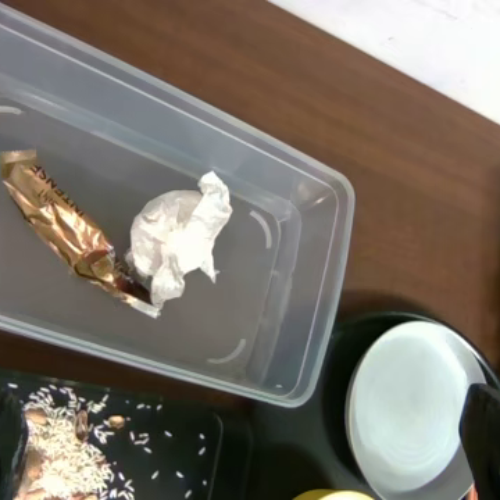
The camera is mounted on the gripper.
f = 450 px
gap between jaw tips and the tissue (inches)? Tell me briefly.
=> I estimate 10.9 in.
